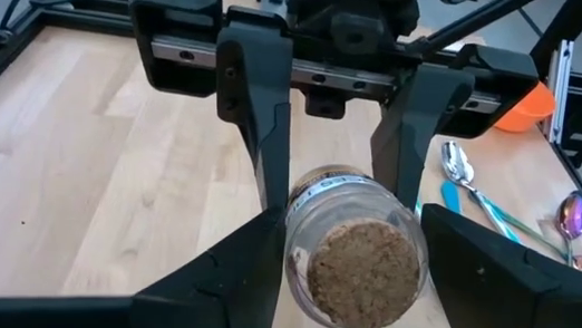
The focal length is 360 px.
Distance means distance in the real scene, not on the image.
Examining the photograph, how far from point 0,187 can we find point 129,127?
0.408 feet

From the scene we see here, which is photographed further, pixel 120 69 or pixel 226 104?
pixel 120 69

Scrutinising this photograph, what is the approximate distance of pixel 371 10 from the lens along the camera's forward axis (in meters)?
0.16

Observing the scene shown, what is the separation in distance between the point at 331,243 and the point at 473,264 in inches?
1.24

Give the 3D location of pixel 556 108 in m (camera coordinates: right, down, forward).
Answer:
(0.402, -0.083, 0.511)

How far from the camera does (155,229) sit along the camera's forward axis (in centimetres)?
34.0

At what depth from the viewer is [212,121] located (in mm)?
437

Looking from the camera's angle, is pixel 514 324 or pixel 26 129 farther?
pixel 26 129

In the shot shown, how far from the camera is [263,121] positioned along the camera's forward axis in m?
0.14

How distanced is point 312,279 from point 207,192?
0.30m

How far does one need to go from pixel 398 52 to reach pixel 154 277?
0.27 m

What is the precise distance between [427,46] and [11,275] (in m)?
0.55

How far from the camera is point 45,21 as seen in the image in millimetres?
499

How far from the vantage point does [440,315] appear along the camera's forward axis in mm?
323

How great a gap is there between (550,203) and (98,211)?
0.51 m

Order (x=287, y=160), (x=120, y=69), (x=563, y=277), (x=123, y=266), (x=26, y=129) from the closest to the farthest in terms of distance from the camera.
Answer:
(x=563, y=277), (x=287, y=160), (x=123, y=266), (x=26, y=129), (x=120, y=69)

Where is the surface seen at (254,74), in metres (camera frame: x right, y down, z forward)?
(-0.014, -0.036, 0.143)

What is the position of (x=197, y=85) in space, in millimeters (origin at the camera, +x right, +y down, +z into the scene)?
(-47, -40, 186)

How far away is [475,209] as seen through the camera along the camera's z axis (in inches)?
16.07

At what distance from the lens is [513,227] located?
399 mm

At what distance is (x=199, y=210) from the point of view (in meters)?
0.36

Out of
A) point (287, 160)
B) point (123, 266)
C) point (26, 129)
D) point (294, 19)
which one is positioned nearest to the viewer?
point (287, 160)

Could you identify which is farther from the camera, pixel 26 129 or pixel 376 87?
pixel 26 129
